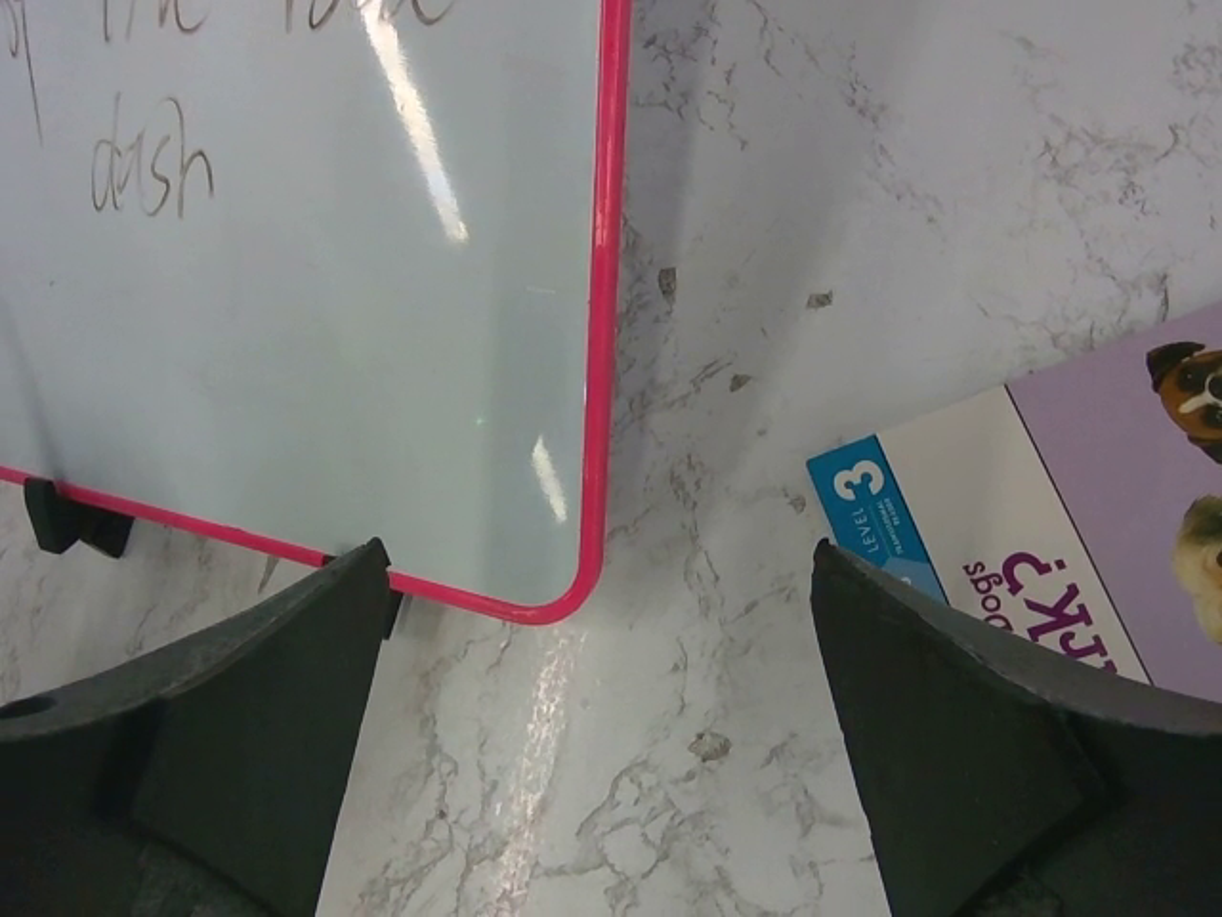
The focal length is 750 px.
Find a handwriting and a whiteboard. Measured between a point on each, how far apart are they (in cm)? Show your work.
Handwriting: pixel (121, 163), depth ~ 23.8 cm
Whiteboard: pixel (302, 253), depth ~ 22.0 cm
Offset in the image plane ~ 7.5 cm
Depth offset = 23.8 - 22.0 = 1.8 cm
Distance = sqrt(offset in the image plane**2 + depth offset**2) = sqrt(7.5**2 + 1.8**2) = 7.7 cm
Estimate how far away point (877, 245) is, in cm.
26.1
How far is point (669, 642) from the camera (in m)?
0.25
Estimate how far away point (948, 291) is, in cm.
25.0
